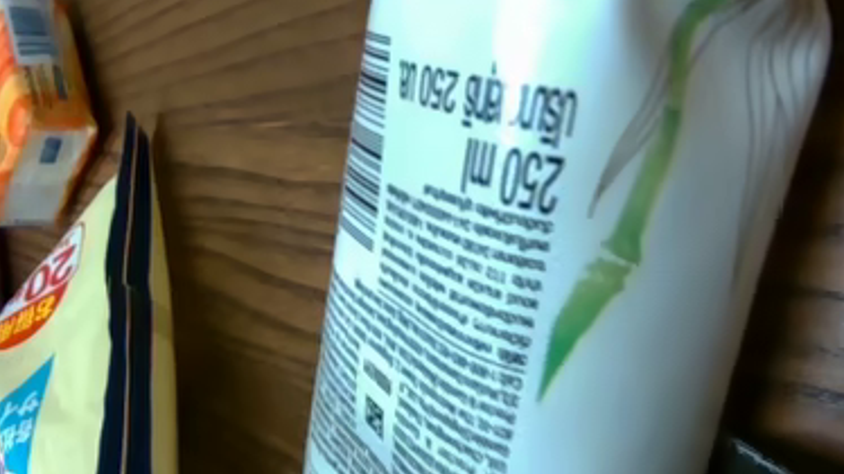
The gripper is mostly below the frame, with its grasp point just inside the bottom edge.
* **the small orange packet left or right of hand:** left
* **the pantene tube near column 596, row 48 left or right of hand:** right
* **Tool tip up/down in camera frame to the pantene tube near column 596, row 48:** up
